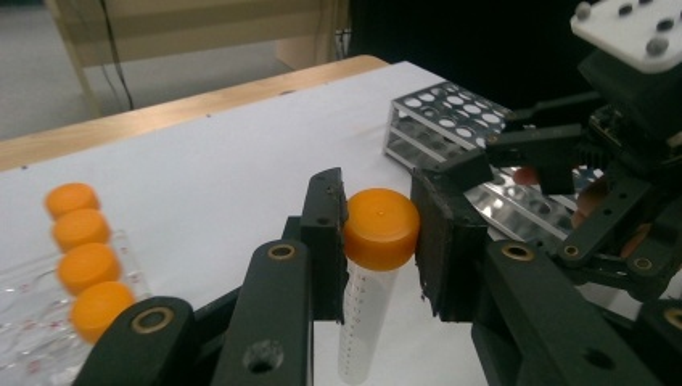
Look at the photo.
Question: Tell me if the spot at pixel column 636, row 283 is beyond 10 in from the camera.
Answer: no

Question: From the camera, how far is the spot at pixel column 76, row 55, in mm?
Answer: 1260 mm

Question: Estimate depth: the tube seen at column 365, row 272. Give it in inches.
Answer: 4.1 in

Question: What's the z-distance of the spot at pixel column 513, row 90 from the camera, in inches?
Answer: 39.4 in

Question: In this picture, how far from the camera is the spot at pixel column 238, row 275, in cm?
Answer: 28.1 cm

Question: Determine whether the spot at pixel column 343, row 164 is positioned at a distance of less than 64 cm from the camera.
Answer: yes

